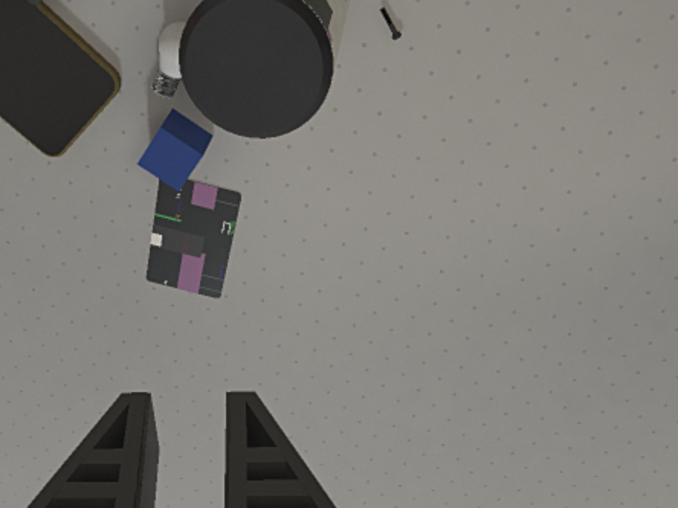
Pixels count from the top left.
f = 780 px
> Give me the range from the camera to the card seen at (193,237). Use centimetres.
51.8 centimetres
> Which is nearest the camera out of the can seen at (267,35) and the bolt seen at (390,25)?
The can
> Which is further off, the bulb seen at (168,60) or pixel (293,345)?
Pixel (293,345)
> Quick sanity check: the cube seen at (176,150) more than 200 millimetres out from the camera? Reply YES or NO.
YES
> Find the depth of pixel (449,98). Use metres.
0.459 metres
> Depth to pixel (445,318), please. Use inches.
21.2 inches
